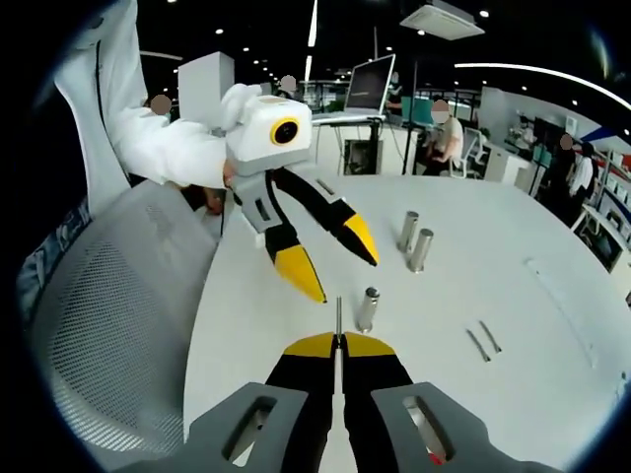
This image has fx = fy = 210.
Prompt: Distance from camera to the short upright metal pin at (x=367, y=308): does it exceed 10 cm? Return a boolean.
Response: true

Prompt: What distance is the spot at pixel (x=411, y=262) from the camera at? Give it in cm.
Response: The camera is 28.2 cm from the spot at pixel (x=411, y=262).

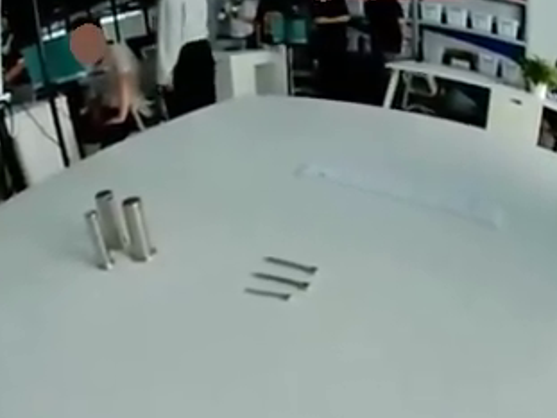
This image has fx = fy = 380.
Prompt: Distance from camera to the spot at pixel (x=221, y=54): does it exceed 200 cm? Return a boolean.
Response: true

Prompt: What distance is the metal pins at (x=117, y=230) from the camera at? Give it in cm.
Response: The camera is 38.3 cm from the metal pins at (x=117, y=230).

